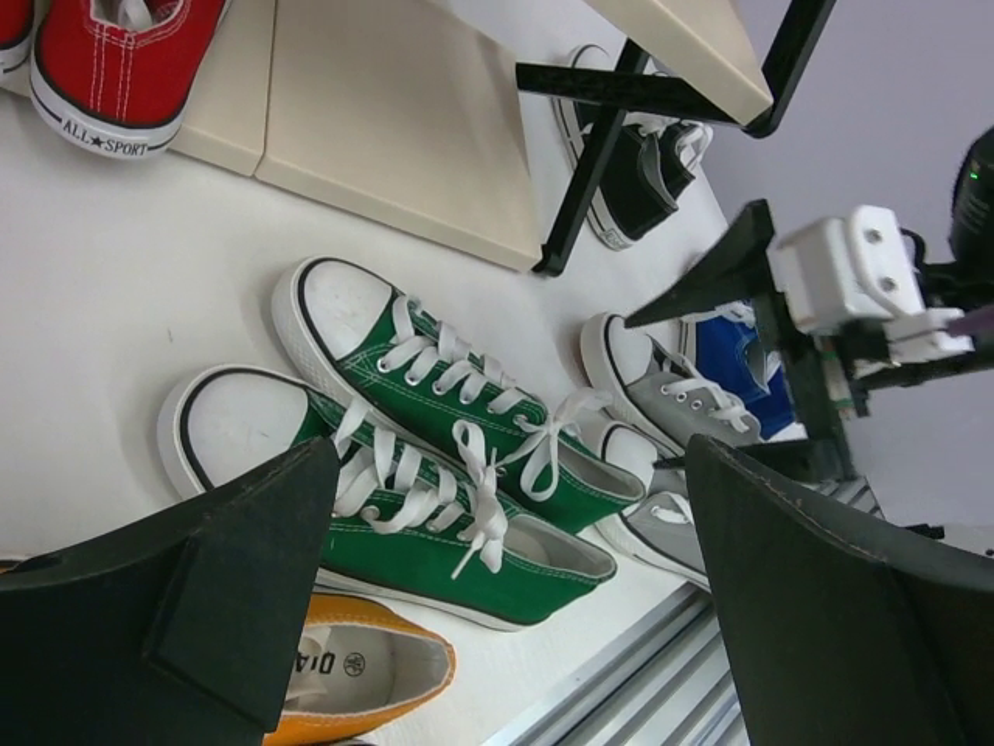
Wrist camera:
Query: In the camera's view, would moving the gripper a little to the right bring it sideways nearer to the grey shoe at (660, 395)?
Result: yes
Query: Starting your eye at the grey shoe at (660, 395) in the image and moving it to the green shoe at (361, 341), does your gaze move right or left?
Result: left
Query: Pulled directly away from the camera, would the green shoe at (361, 341) lead the way ahead of the grey shoe at (660, 395)?
Result: no
